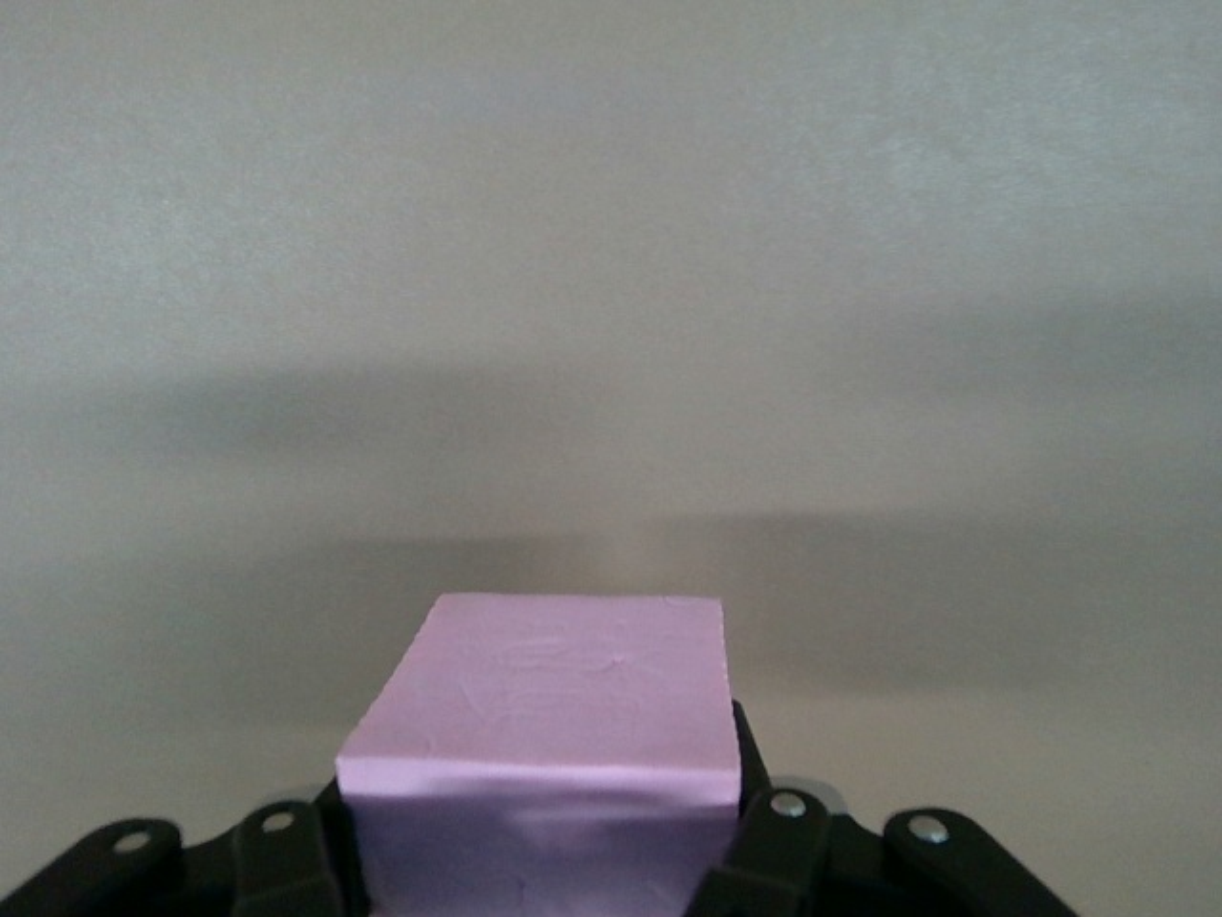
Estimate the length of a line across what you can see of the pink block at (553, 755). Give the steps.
Physical span ≈ 6.1 cm
Edge pixels: (338, 755), (737, 755)
Apparent span = 737 − 338 = 399 px
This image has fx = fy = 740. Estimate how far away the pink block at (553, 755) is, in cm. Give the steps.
Distance from the camera = focal length × physical span ÷ apparent span = 740 × 6.1 ÷ 399 = 11.3 cm
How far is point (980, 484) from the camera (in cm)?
25.5
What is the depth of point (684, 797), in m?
0.11
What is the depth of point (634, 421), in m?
0.25
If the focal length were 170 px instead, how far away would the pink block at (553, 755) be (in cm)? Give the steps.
Distance from the camera = focal length × physical span ÷ apparent span = 170 × 6.1 ÷ 399 = 2.6 cm
